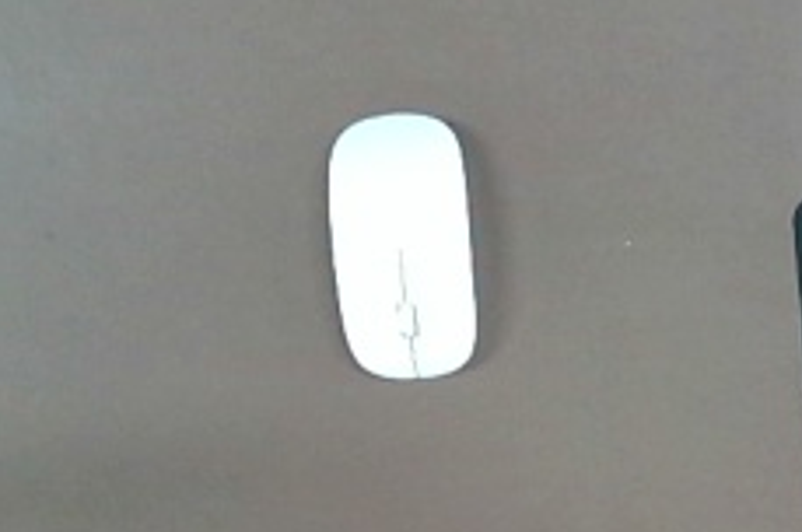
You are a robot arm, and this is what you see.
From the image, the width of the mouse is estimated at 5.9 centimetres.
The actual length of the mouse is close to 11.4 centimetres.
In camera coordinates, the mouse has a depth of 57.5 centimetres.
